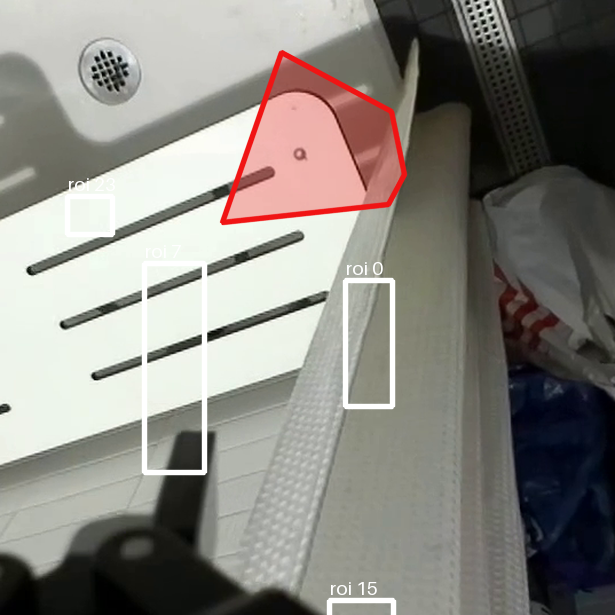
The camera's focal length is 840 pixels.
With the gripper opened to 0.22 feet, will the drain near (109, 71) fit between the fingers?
No.

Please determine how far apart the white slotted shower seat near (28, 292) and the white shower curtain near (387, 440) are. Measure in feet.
2.7 feet.

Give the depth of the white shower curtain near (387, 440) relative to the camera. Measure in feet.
1.8 feet.

